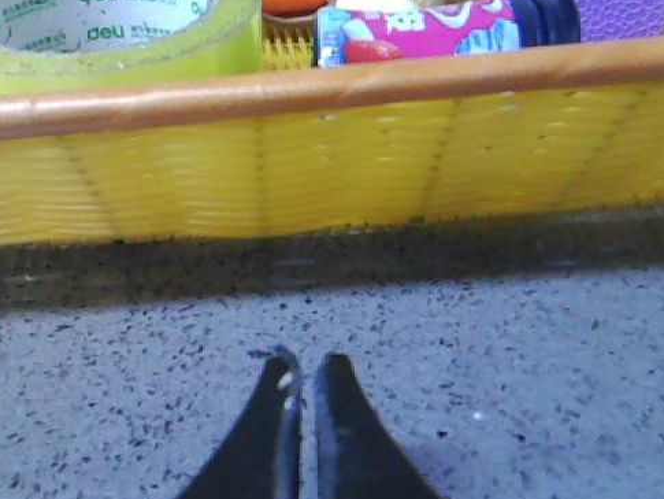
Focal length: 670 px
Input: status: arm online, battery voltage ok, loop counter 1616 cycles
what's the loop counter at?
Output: 1616 cycles
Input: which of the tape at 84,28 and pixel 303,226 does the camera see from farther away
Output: the tape at 84,28
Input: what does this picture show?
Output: a dark two-fingered gripper over a speckled grey surface, facing a yellow basket with an orange rim that holds a roll of tape, a pink labelled container and a few other things.
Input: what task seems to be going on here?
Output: the gripper may be about to pick something from the basket or put something in it, though it isn't holding anything visible yet.
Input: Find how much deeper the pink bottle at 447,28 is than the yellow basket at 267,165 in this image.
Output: 45 mm
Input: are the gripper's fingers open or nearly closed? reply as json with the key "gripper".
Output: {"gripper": "nearly closed"}
